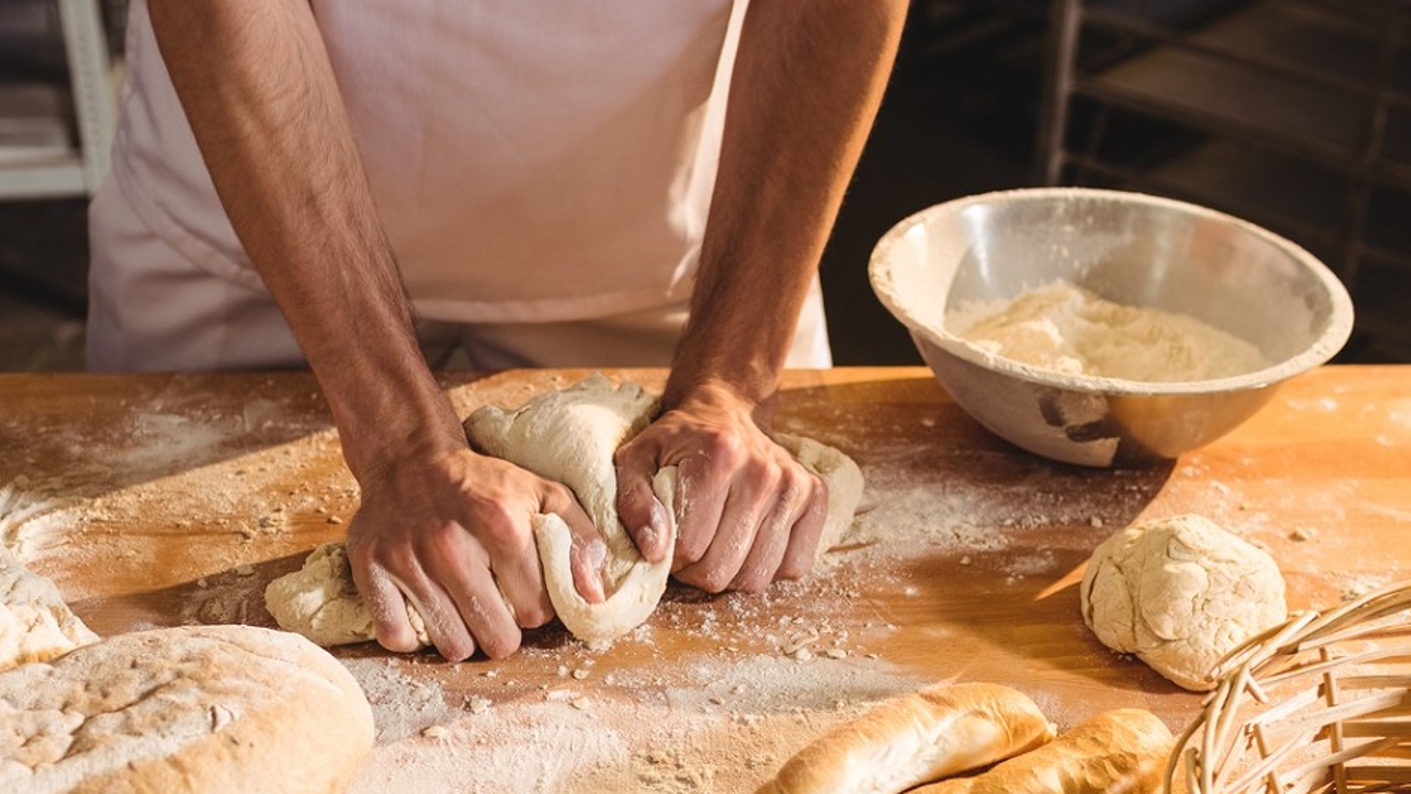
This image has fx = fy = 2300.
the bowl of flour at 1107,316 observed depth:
4.6 feet
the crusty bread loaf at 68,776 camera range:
3.2 feet
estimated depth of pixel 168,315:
5.0 feet
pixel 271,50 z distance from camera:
4.1 feet
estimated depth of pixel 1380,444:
4.5 feet
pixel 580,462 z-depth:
4.0 feet
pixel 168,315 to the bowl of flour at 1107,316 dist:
2.0 feet
